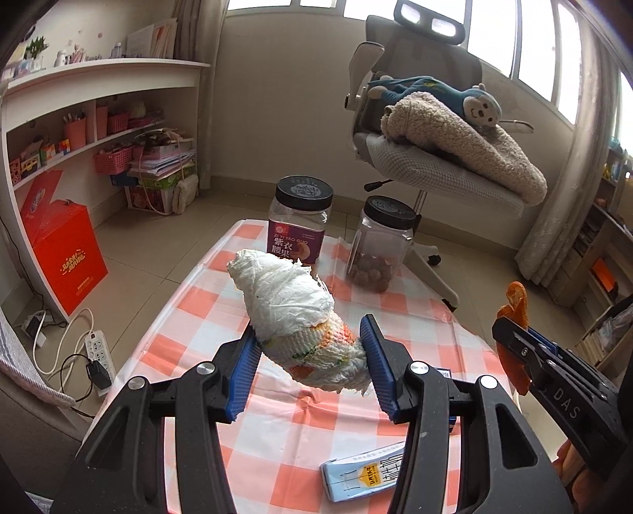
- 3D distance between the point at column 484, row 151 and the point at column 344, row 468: 61.2 cm
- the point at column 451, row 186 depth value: 42.0 cm
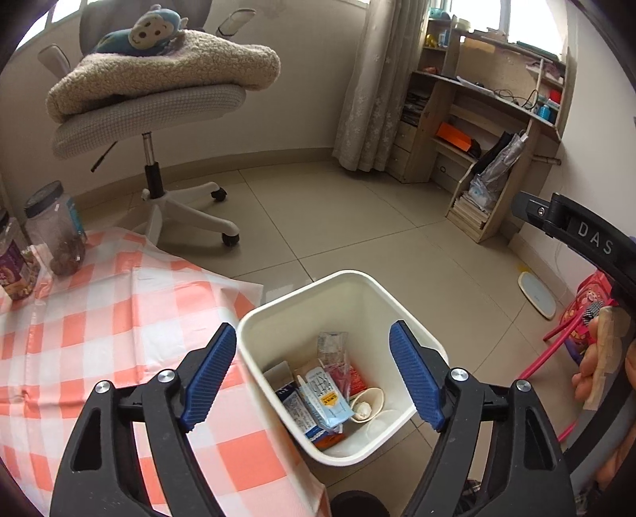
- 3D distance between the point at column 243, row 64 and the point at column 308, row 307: 51.3 cm
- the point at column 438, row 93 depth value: 100.1 cm
